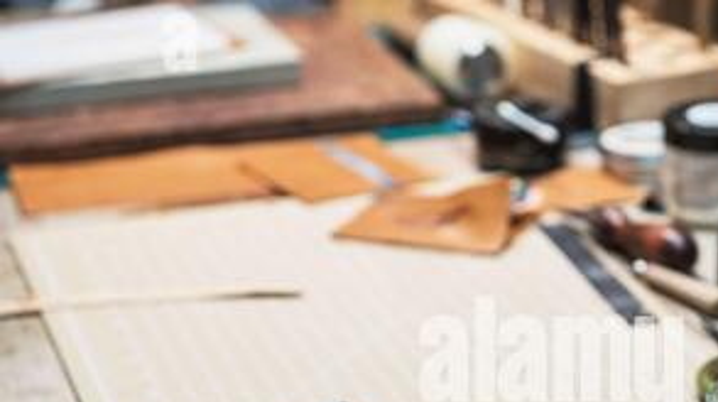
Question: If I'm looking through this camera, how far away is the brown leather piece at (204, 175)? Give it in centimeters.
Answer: 140.7

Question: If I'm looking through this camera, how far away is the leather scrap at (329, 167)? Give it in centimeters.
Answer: 141.3

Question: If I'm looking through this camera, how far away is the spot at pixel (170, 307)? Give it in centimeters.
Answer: 122.5

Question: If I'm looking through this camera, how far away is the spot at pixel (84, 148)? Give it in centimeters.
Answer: 144.6

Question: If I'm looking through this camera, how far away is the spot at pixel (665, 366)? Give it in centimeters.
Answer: 113.5

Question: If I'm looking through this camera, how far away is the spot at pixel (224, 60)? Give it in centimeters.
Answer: 153.2

